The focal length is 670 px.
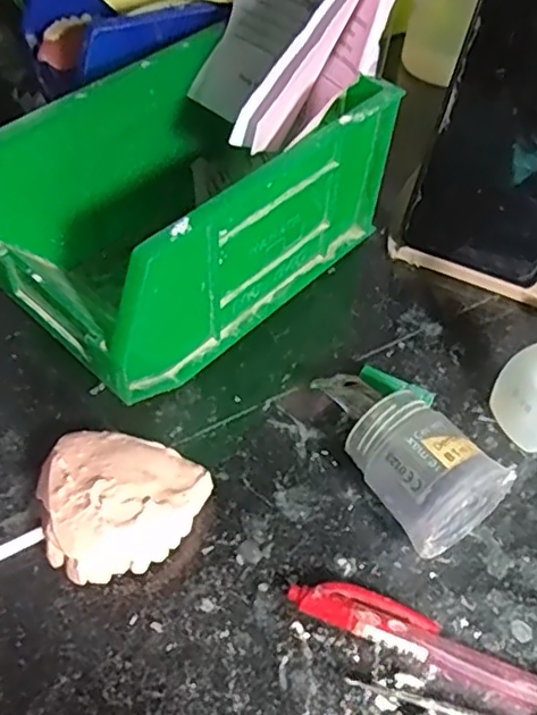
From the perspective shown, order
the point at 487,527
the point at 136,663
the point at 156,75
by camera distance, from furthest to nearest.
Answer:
1. the point at 156,75
2. the point at 487,527
3. the point at 136,663

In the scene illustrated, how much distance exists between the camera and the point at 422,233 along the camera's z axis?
33.9 centimetres

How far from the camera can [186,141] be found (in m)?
0.337

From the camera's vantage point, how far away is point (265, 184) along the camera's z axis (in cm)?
26.6

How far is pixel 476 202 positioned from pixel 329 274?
3.13 inches

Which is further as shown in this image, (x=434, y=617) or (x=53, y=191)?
(x=53, y=191)

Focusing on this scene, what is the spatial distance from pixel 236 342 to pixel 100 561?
11.9 cm

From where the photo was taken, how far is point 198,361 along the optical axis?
11.97 inches

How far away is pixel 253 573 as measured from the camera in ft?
0.842

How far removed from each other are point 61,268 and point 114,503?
13.6 centimetres

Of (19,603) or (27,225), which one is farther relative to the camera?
(27,225)

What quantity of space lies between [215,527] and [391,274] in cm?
16.3

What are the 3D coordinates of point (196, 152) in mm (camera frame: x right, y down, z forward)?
(-37, -107, 344)

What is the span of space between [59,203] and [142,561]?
0.163m

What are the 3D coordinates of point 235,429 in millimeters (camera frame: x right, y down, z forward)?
(-15, 32, 295)

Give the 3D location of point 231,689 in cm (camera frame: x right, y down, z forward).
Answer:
(-1.3, 11.5, 23.3)

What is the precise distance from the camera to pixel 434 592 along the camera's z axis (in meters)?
0.254

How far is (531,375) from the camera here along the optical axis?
10.37 inches

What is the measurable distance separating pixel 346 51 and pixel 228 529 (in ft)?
0.652

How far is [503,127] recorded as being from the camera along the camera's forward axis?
0.306 m

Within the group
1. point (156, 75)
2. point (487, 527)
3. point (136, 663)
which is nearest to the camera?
point (136, 663)

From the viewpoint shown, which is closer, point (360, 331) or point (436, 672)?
point (436, 672)

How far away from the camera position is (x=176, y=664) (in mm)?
237
